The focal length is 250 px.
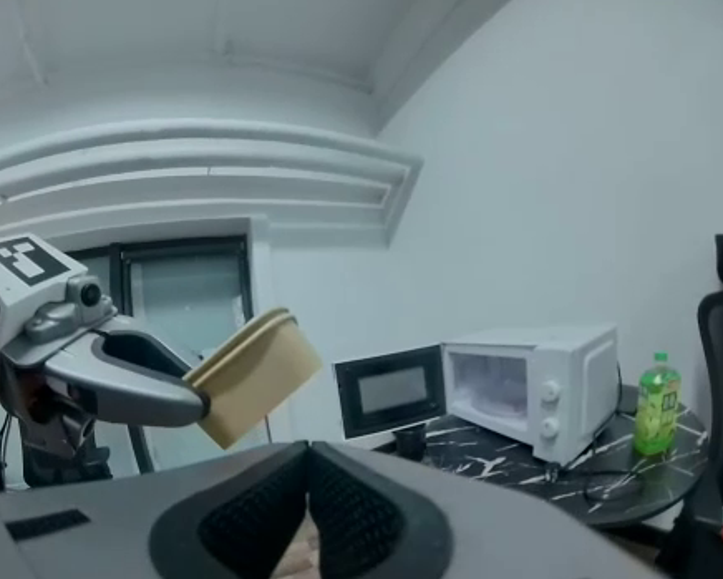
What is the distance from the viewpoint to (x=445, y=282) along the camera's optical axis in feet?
4.929

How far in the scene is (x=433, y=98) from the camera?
4.609 ft

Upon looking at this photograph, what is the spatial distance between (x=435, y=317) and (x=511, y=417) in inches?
39.69

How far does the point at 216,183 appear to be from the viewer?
1.322 meters

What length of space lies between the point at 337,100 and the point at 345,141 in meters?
1.003

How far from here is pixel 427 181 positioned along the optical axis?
1.559 m

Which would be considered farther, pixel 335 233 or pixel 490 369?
pixel 335 233

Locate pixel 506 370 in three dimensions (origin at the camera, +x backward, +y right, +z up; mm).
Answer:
(-823, 521, -272)

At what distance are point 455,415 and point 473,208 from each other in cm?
103.5

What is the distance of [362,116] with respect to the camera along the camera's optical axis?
196.1 cm

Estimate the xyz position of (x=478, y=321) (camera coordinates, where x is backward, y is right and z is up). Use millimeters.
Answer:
(-1312, 629, -158)

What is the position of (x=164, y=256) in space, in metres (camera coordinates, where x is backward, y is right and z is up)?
(-1.352, -1.287, 0.255)

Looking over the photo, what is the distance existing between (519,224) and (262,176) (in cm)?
141.4

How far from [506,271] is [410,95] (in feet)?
4.436

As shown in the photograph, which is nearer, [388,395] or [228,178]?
[388,395]

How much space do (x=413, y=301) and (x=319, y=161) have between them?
1.074 meters

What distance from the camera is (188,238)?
1.416 metres

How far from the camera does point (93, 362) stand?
96 millimetres

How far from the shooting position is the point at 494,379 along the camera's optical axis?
2.728 ft

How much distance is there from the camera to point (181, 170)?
45.36 inches

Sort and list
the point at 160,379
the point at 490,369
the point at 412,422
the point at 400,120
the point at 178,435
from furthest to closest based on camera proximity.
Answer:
the point at 400,120
the point at 178,435
the point at 490,369
the point at 412,422
the point at 160,379

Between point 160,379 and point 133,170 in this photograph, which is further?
point 133,170

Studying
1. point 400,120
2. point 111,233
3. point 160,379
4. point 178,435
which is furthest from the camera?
point 400,120
